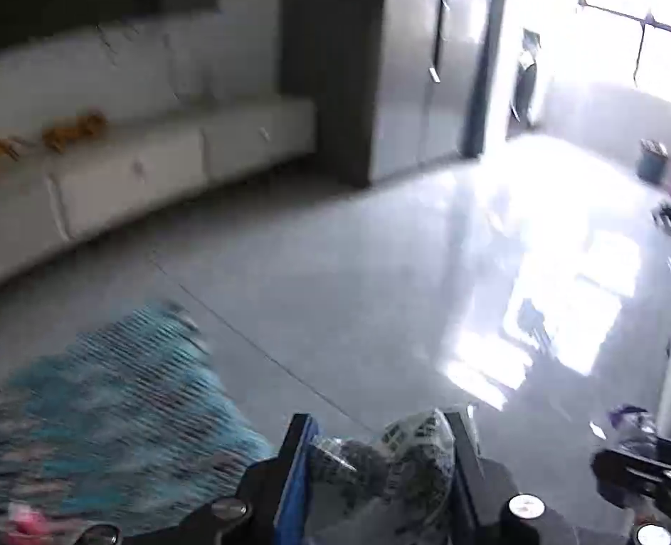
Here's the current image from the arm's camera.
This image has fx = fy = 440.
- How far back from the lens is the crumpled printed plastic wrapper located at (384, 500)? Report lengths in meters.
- From the lens, the crumpled printed plastic wrapper located at (384, 500) is about 0.10 metres away.
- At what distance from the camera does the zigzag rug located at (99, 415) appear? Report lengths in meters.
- Measured from the camera, the zigzag rug located at (99, 415) is 0.34 metres away.
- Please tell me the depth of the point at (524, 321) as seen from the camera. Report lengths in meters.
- Looking through the camera, the point at (524, 321) is about 1.21 metres away.
